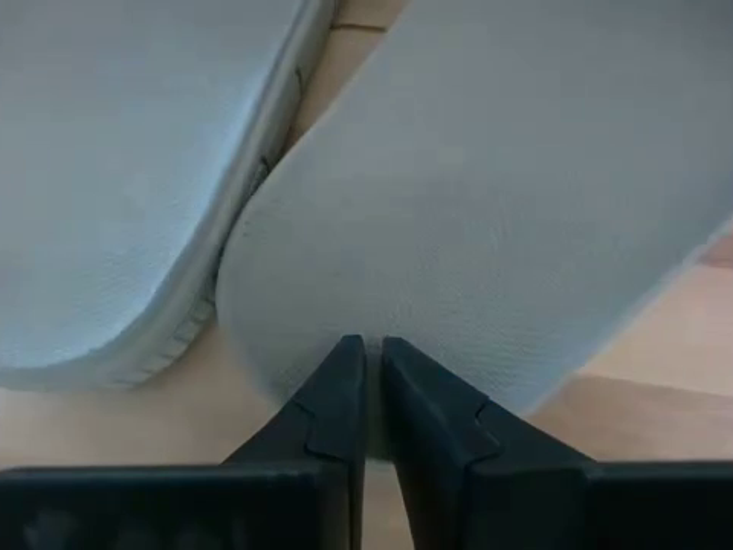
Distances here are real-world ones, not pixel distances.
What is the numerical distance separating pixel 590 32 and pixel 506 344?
8.1 centimetres

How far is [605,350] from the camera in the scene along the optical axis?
13.3 cm

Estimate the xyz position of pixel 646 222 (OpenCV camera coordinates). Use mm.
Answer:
(66, -12, 120)

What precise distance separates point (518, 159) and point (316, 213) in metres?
0.050

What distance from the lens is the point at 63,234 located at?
0.120 metres

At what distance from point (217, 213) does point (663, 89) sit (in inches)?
4.43

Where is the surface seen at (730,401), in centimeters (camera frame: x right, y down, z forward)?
(9.2, 3.2, 13.1)

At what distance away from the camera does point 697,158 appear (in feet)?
0.401

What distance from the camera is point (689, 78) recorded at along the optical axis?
0.407 ft

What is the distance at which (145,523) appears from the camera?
34mm

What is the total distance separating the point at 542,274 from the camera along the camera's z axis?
11.8 centimetres

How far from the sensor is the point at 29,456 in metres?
0.129

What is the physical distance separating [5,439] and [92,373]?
4.3 cm

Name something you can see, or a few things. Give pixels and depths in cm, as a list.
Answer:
- light grey slide [526, 199]: 12.0 cm

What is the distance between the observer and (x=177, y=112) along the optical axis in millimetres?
125
